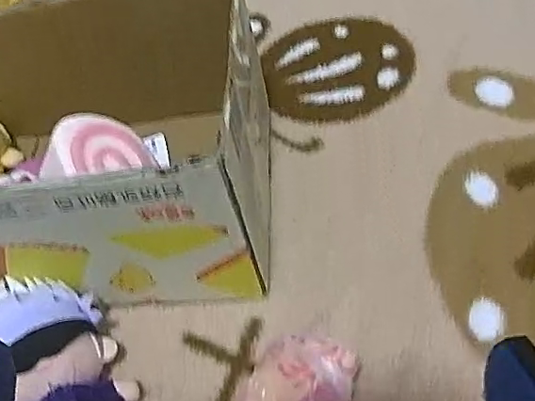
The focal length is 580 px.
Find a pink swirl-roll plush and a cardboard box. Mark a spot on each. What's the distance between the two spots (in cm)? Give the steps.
Pink swirl-roll plush: pixel (88, 144), depth ≈ 29.3 cm
Cardboard box: pixel (155, 55), depth ≈ 35.3 cm
Offset across the image ≈ 6.4 cm
Depth offset = 35.3 − 29.3 = 6.0 cm
Straight-line distance = √(offset across the image² + depth offset²) = √(6.4² + 6.0²) = 8.8 cm
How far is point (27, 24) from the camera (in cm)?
33.6
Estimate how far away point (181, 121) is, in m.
0.392
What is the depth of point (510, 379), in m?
0.095
